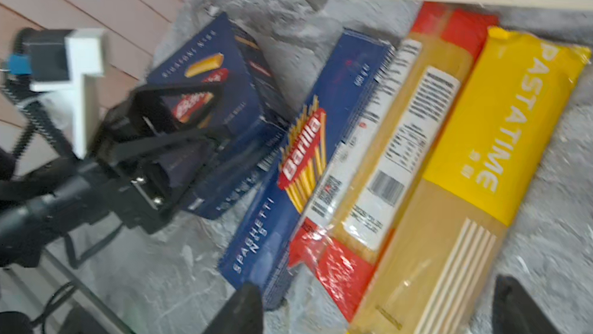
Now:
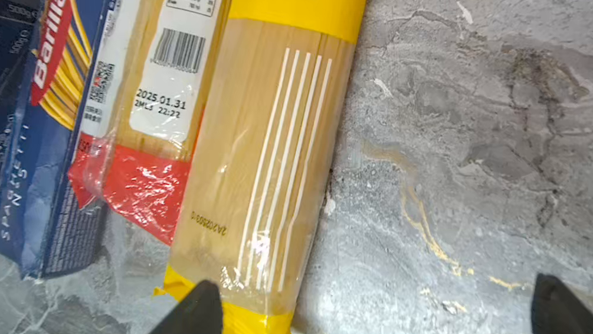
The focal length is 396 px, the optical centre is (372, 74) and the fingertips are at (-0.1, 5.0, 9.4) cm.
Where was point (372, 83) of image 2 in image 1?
[515, 258]
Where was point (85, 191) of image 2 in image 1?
[299, 259]
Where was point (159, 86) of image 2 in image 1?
[368, 208]
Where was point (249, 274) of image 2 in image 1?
out of view
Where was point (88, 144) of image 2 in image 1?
[312, 229]
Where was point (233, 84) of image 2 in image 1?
[424, 227]
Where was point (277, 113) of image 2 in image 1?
[453, 260]
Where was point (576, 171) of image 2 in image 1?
out of view
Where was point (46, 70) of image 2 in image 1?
[295, 169]
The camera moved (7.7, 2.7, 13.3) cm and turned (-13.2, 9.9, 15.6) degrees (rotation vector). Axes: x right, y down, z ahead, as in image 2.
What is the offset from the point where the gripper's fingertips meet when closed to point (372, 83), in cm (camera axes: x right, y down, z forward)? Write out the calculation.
Same point in image 1: (515, 258)
Lens distortion: small
Without the rotation = (515, 258) rotated by (13.2, -9.9, -15.6) degrees = (463, 120)
Shift in x = 463 - 372 = 91 px
Pixels from centre = 463 - 372 = 91 px
Depth = (focal length * move right - pixels from centre * move ahead) / shift = (396 * 7.7 - 91 * 13.3) / 91 = (3049.2 - 1210.3) / 91 = 1838.9 / 91 = 20.2 cm
Right of the camera = (x - centre x) * depth / focal length = (372 - 372) * 20.2 / 396 = 0.0 cm
Down from the camera = (y - centre y) * depth / focal length = (83 - 74) * 20.2 / 396 = 0.5 cm
Offset = (right, down, depth) - fingertips = (0.0, 0.5, 20.2) - (-0.1, 5.0, 9.4) = (0.1, -4.5, 10.8) cm
Between the fingers? no
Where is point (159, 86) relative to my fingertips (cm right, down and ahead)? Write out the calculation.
Same point in image 1: (368, 208)
Lens distortion: small
Without the rotation = (368, 208) rotated by (13.2, -9.9, -15.6) degrees = (324, 119)
Shift in x = 324 - 159 = 165 px
Pixels from centre = 324 - 372 = -48 px
Depth = (focal length * move right - pixels from centre * move ahead) / shift = (396 * 7.7 - (-48) * 13.3) / 165 = (3049.2 - (-638.4)) / 165 = 3687.6 / 165 = 22.3 cm
Right of the camera = (x - centre x) * depth / focal length = (159 - 372) * 22.3 / 396 = -12.0 cm
Down from the camera = (y - centre y) * depth / focal length = (86 - 74) * 22.3 / 396 = 0.7 cm
Offset = (right, down, depth) - fingertips = (-12.0, 0.7, 22.3) - (-0.1, 5.0, 9.4) = (-11.9, -4.3, 12.9) cm
Between the fingers? no
